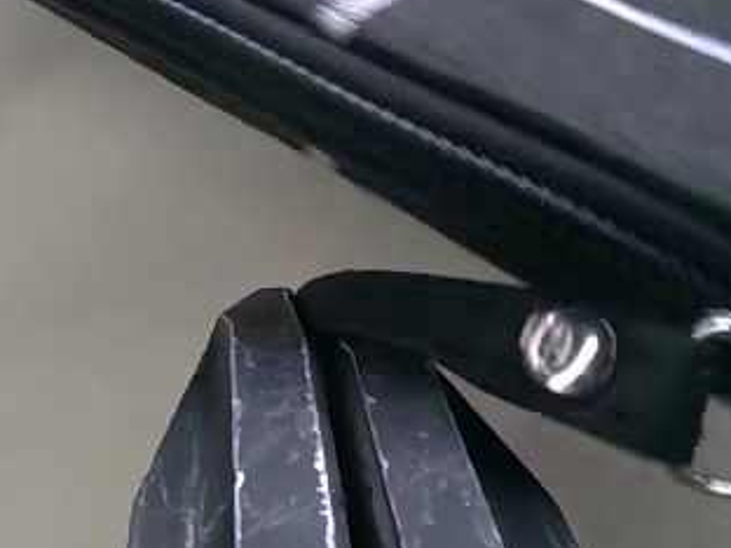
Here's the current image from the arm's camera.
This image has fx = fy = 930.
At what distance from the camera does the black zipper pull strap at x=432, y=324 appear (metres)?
0.077 m
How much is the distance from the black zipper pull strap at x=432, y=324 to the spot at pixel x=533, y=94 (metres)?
0.020 m
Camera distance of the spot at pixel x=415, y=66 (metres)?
0.072 m
